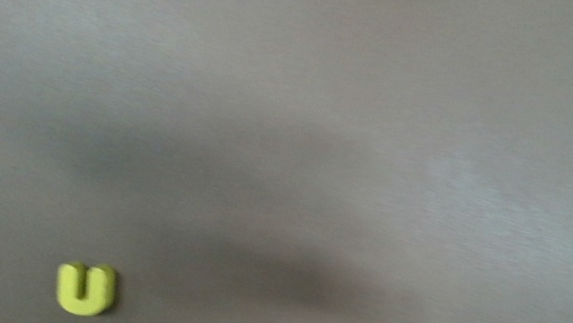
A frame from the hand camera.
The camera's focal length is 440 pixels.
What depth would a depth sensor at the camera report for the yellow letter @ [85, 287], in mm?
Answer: 214 millimetres
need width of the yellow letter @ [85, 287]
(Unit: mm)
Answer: 28 millimetres
